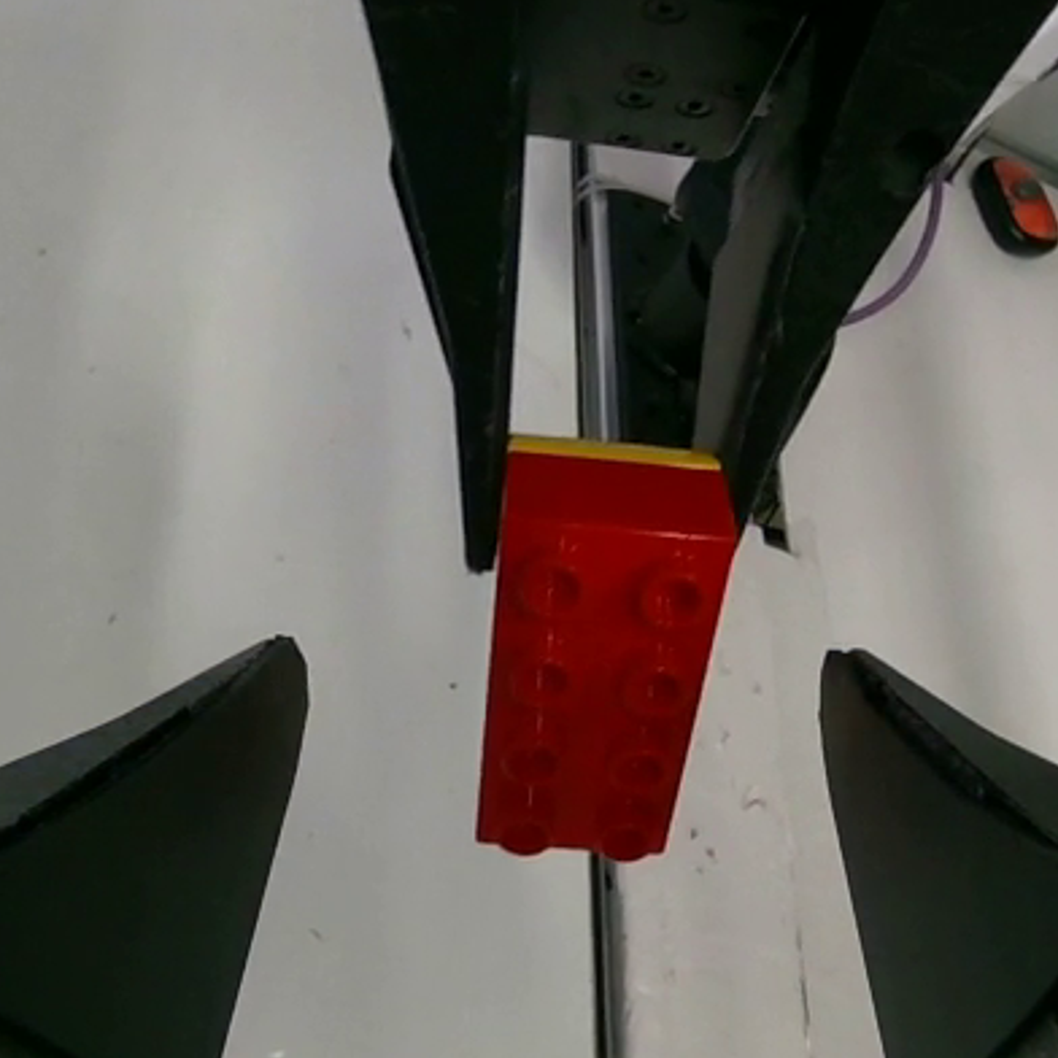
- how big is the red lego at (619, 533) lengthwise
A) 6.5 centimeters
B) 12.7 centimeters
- A
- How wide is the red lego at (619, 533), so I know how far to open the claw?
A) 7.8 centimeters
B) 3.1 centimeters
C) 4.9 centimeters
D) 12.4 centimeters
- B
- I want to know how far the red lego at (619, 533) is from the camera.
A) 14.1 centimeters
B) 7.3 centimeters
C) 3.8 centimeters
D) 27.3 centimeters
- A
